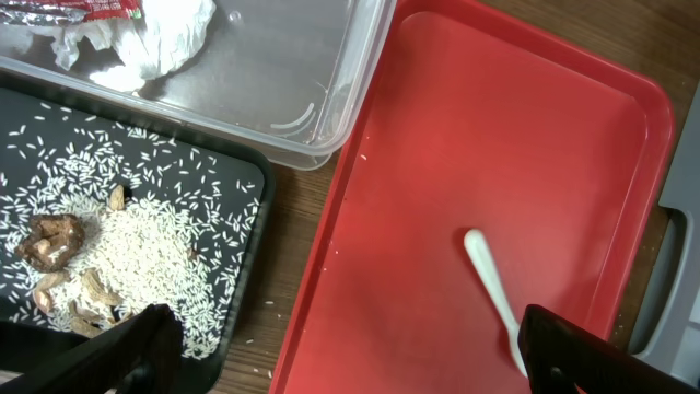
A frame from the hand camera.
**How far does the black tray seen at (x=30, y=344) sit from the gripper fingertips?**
About 29.2 centimetres.

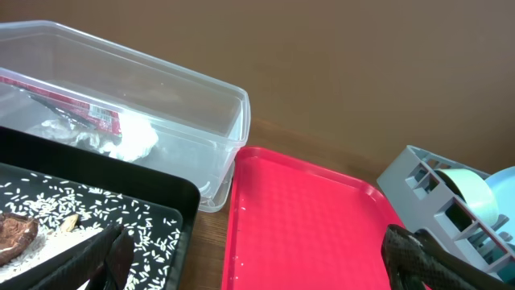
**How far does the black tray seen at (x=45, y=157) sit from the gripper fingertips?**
About 28.8 centimetres.

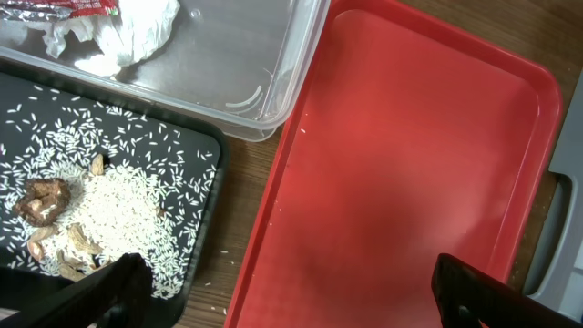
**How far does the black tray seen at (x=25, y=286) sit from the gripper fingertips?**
About 29.1 centimetres.

